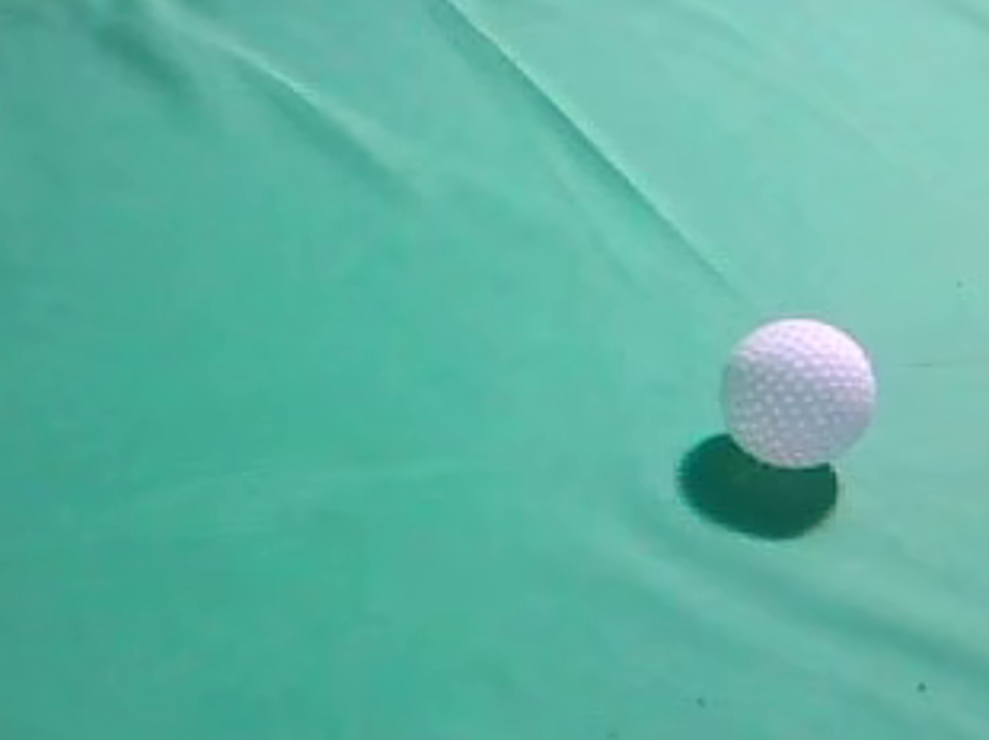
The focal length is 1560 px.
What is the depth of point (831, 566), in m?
0.40
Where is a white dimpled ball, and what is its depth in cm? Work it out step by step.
Location: (799, 381)
Opposite edges: (722, 393), (875, 393)
Span in the image = 875 - 722 = 153 px
Real span: about 3.8 cm
Depth = focal length * real span / span in the image = 1560 * 3.8 / 153 = 38.7 cm
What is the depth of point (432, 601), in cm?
38.3
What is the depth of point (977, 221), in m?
0.54
